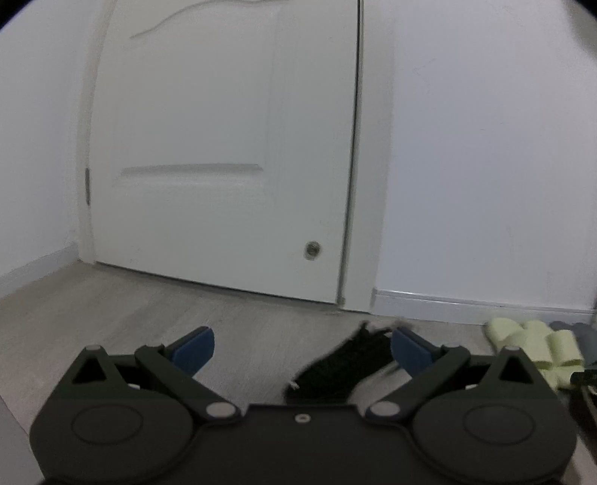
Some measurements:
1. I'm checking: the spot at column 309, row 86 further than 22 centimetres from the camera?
Yes
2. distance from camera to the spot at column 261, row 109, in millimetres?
About 541 millimetres
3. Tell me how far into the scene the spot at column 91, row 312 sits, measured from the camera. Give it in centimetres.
About 50.9 centimetres
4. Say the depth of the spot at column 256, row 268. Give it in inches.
About 25.0 inches
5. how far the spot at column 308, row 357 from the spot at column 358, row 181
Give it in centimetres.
About 34.7 centimetres
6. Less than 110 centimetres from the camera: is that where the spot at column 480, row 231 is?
Yes
